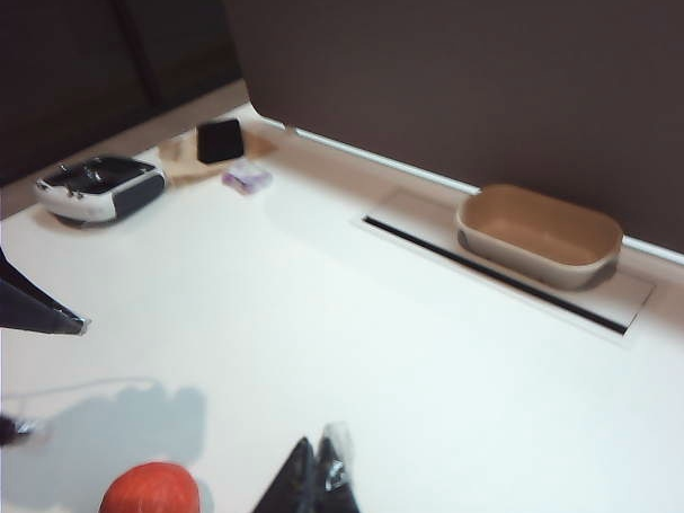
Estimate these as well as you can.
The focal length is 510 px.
To face the orange head-on, the hand should translate 6.2 inches to the left and 10.8 inches down.
The orange lies at roughly 15.1 inches from the camera.
